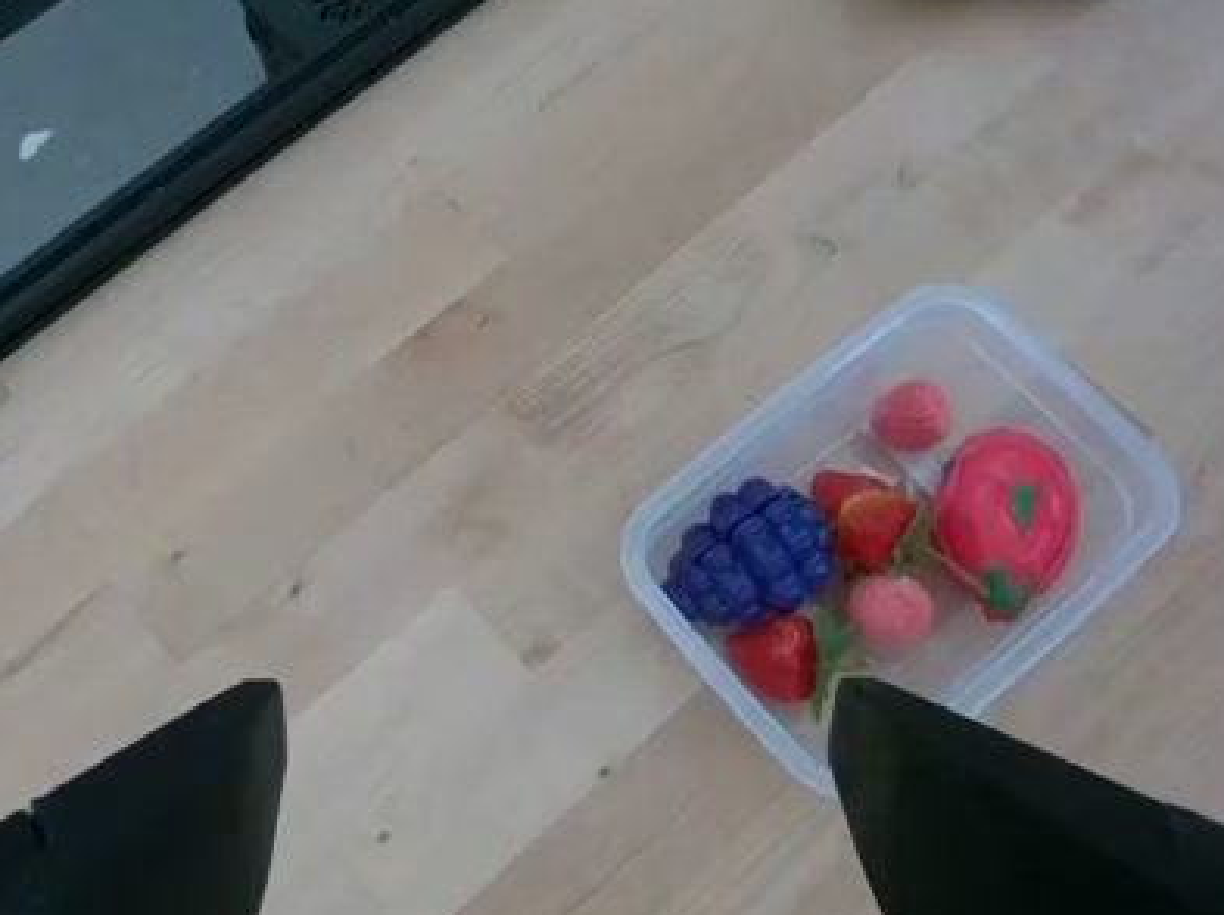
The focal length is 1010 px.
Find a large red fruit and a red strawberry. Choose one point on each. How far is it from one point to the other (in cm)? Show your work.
Large red fruit: pixel (1004, 511), depth: about 34.6 cm
Red strawberry: pixel (879, 515), depth: about 35.2 cm
Gap in the image plane: about 4.1 cm
Depth gap = 35.2 - 34.6 = 0.6 cm
Total distance = sqrt(gap in the image plane^2 + depth gap^2) = sqrt(4.1^2 + 0.6^2) = 4.1 cm
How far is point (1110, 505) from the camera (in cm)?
35.7
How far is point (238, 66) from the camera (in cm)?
150.6
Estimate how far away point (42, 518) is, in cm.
41.5
